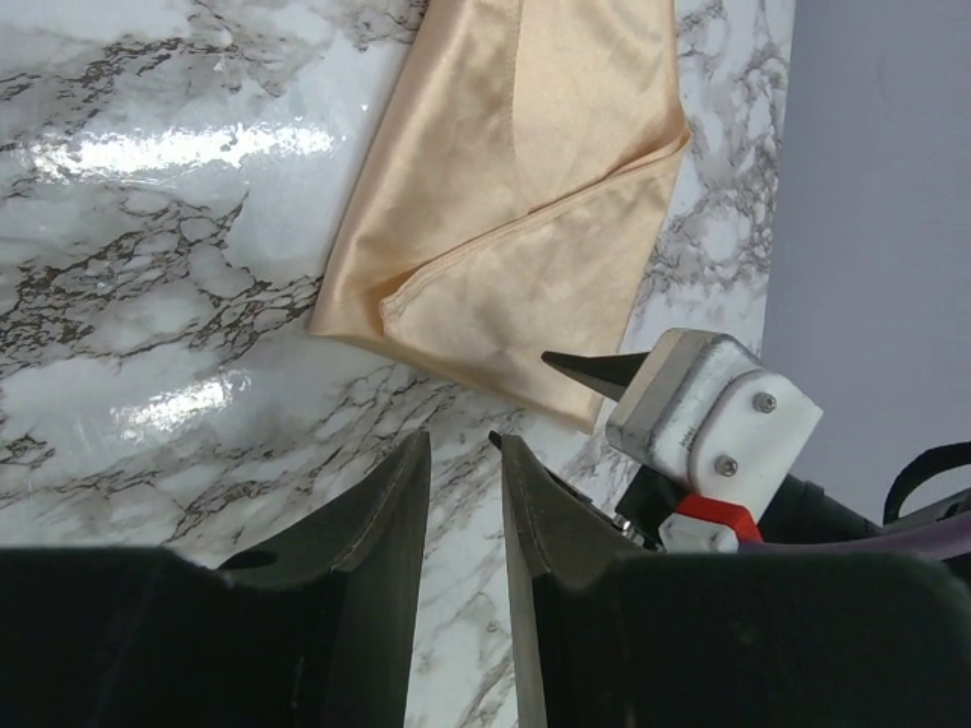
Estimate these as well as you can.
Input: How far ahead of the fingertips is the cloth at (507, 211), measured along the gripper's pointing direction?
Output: 19.5 cm
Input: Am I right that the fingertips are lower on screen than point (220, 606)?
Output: no
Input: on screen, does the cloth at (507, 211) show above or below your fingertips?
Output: above
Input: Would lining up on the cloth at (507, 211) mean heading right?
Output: yes
